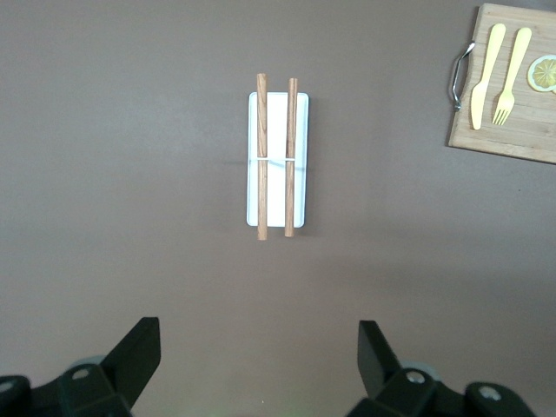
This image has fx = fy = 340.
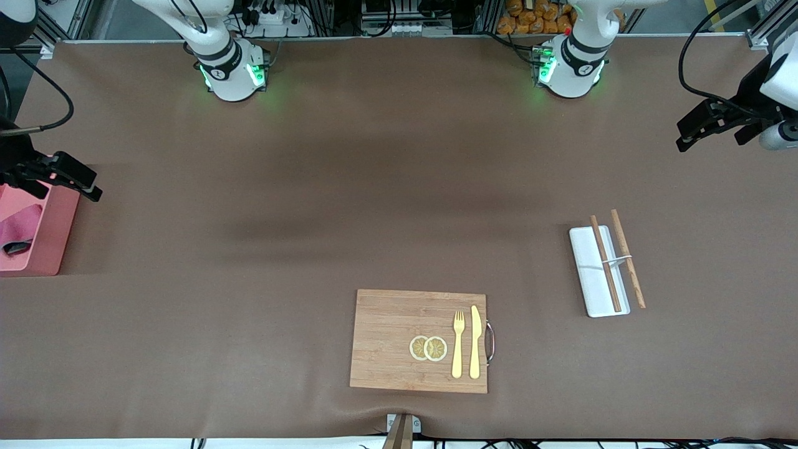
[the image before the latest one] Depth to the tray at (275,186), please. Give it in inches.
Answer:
about 22.1 inches
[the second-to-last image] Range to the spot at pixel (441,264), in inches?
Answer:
about 24.7 inches
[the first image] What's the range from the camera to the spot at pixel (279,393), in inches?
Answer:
about 26.5 inches
